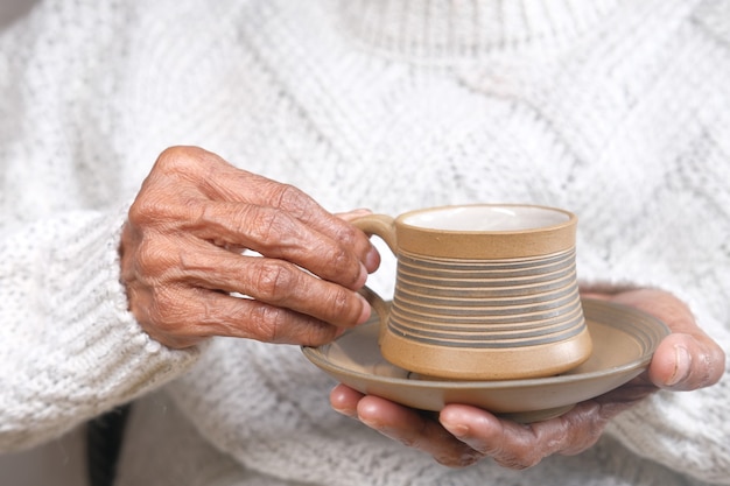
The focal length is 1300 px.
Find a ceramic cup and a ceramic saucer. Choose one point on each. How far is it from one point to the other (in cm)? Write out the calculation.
Ceramic cup: at (481, 293), depth ≈ 53.7 cm
Ceramic saucer: at (502, 398), depth ≈ 52.0 cm
Gap across the image ≈ 4.2 cm
Depth gap = 53.7 − 52.0 = 1.7 cm
Total distance = √(gap across the image² + depth gap²) = √(4.2² + 1.7²) = 4.5 cm
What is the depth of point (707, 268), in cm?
70.9
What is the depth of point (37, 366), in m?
0.670
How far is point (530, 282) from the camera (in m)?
0.539
